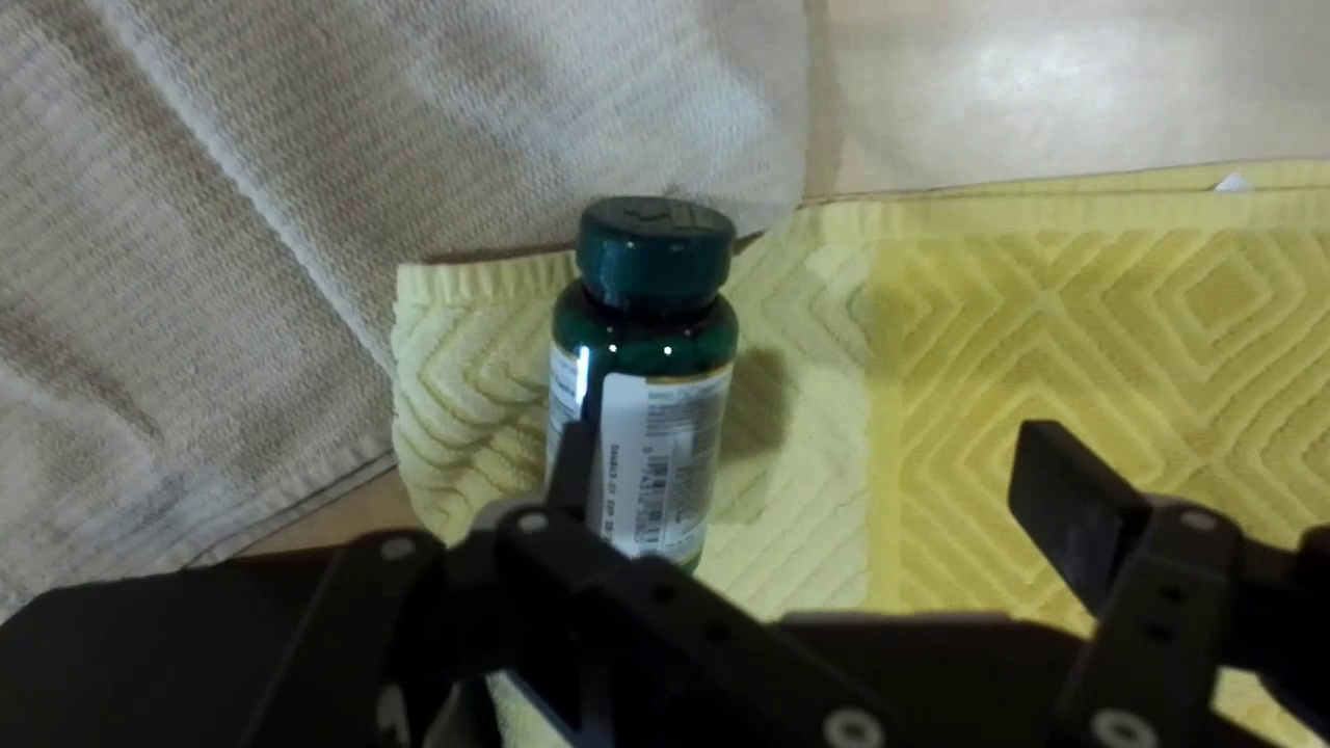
> What would you say the width of the cap located at (653, 240) is?
Approximately 4.2 centimeters
> Which lies at a shorter distance from the camera: the bottle located at (644, 349) or the yellow towel located at (985, 276)?
The bottle
> Work out how far the cap located at (653, 240) is from the camera's viewpoint.
Approximately 19.9 centimeters
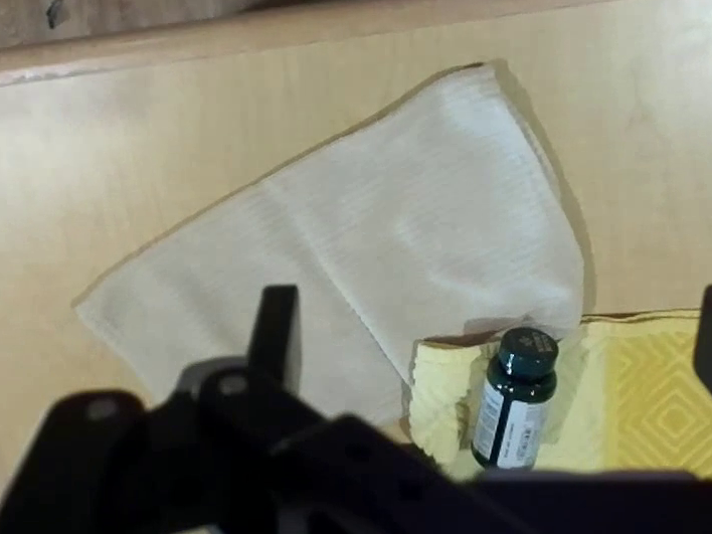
> Work out how far the yellow towel located at (636, 414) is from the camera's viewpoint.
Approximately 58.8 centimeters
